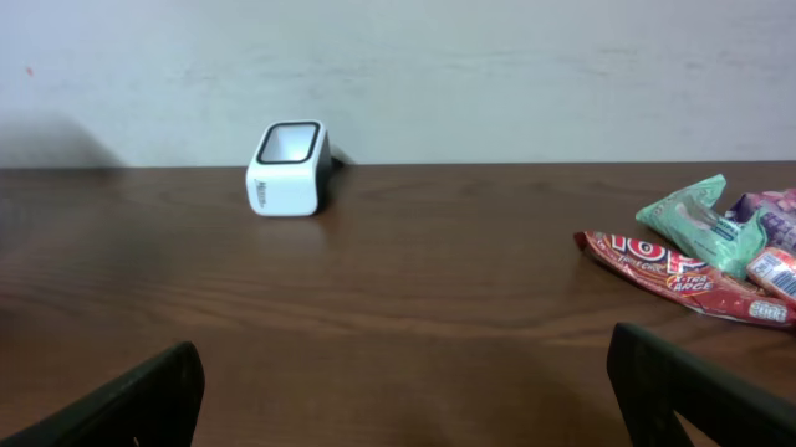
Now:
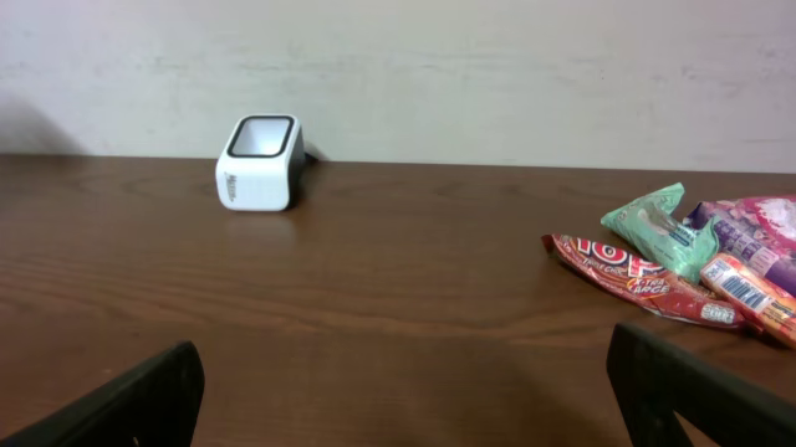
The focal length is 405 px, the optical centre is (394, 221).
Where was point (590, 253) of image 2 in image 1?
[625, 250]
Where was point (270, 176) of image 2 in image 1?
[298, 182]
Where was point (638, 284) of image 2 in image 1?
[678, 282]
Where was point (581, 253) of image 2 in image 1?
[616, 251]
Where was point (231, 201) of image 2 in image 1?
[262, 207]
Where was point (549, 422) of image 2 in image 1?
[587, 425]
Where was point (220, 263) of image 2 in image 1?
[253, 268]
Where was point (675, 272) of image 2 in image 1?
[719, 268]
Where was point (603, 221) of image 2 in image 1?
[638, 217]
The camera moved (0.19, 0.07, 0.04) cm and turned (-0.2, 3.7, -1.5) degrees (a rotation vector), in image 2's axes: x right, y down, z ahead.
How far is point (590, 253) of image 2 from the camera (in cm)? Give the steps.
In image 1: (625, 250)
Lens distortion: small
Without the rotation = (625, 250) rotated by (0.2, -3.7, 1.5) degrees = (591, 253)
Disparity in x = 591 − 590 = 1 px, too small to triangulate
Depth ≈ 37.0 cm
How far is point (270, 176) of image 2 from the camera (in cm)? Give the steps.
In image 1: (298, 182)
Lens distortion: small
Without the rotation = (298, 182) rotated by (0.2, -3.7, 1.5) degrees = (271, 177)
Disparity in x = 271 − 270 = 1 px, too small to triangulate
Depth ≈ 46.6 cm
